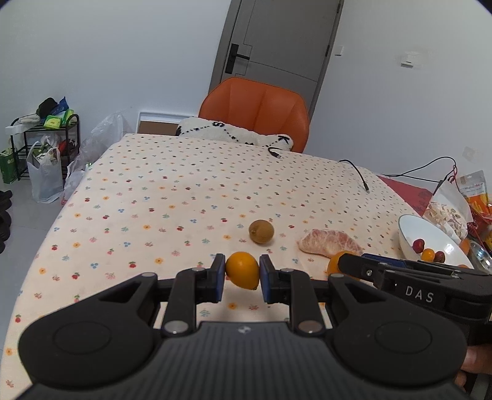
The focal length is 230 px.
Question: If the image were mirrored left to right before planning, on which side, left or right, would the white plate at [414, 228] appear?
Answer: left

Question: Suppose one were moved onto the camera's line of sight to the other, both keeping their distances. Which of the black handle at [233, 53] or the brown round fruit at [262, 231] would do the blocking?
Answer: the brown round fruit

